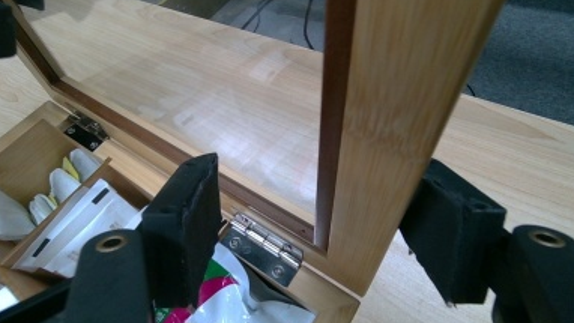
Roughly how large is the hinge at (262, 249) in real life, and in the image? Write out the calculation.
True size ≈ 3.8 cm
Edges: (226, 227), (297, 271)
Size in the image = √((297 − 226)² + (271 − 227)²) = 84 px
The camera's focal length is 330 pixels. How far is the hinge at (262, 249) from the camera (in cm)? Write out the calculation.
Distance = focal length × true size ÷ size in the image = 330 × 3.8 ÷ 84 = 14.9 cm
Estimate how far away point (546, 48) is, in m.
1.16
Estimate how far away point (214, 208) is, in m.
0.09
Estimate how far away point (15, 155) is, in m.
0.20
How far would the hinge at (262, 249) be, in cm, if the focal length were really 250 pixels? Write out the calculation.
Distance = focal length × true size ÷ size in the image = 250 × 3.8 ÷ 84 = 11.3 cm
